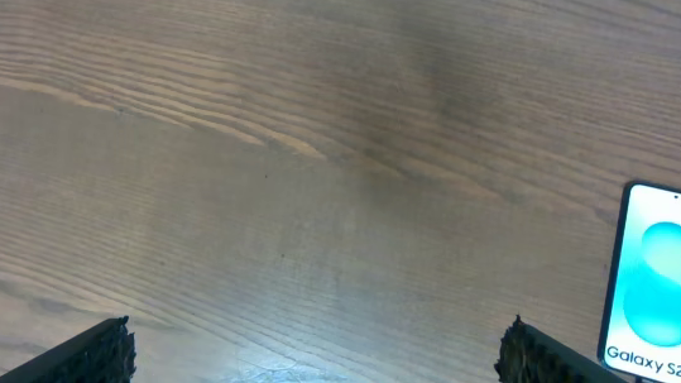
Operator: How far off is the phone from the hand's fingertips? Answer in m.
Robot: Around 0.370 m.
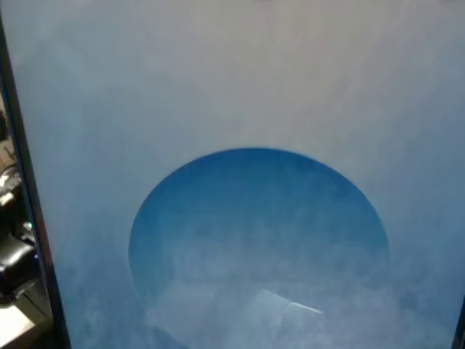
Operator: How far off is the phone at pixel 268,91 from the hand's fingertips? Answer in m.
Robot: Around 0.054 m.
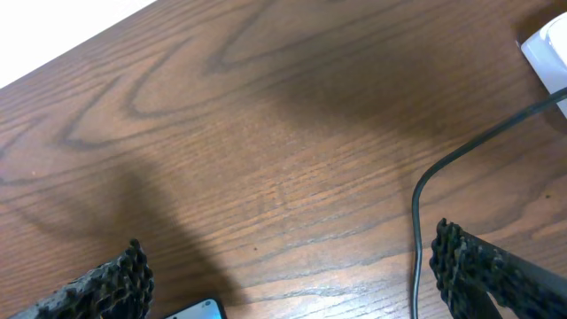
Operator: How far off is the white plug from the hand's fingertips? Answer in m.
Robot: Around 0.250 m.
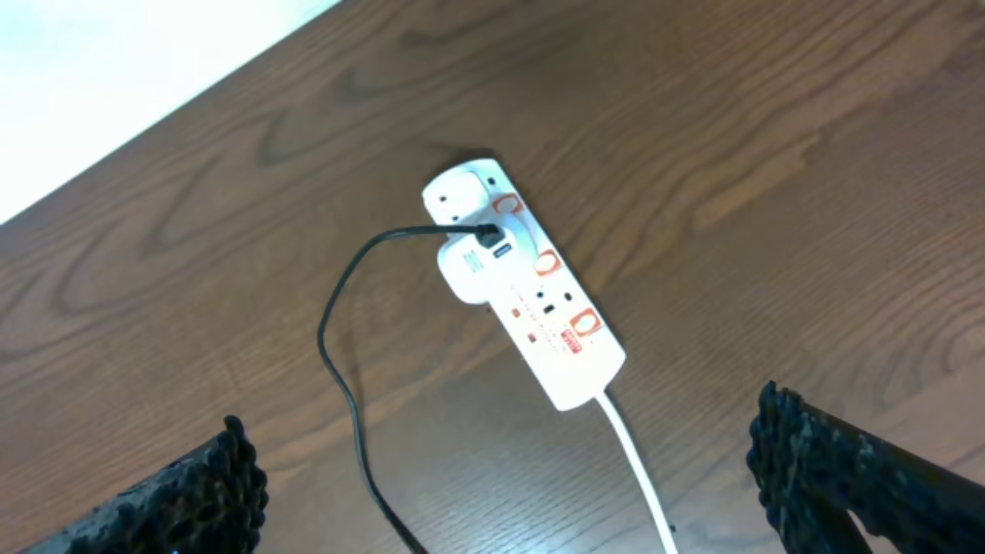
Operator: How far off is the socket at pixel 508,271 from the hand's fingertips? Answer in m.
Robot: Around 0.260 m.
